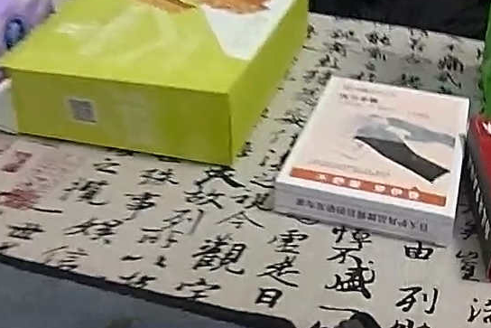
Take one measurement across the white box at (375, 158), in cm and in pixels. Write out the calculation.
Actual size ≈ 9.4 cm
Edge pixels: (293, 146), (457, 171)
Size in pixels = √((457 - 293)² + (171 - 146)²) = 166 px
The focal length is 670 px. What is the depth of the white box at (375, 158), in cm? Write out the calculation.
Distance = focal length · actual size / size in pixels = 670 · 9.4 / 166 = 37.9 cm
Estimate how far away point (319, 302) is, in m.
0.31
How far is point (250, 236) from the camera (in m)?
0.35
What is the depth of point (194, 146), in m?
0.40
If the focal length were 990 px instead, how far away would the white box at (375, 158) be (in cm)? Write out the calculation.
Distance = focal length · actual size / size in pixels = 990 · 9.4 / 166 = 56.1 cm
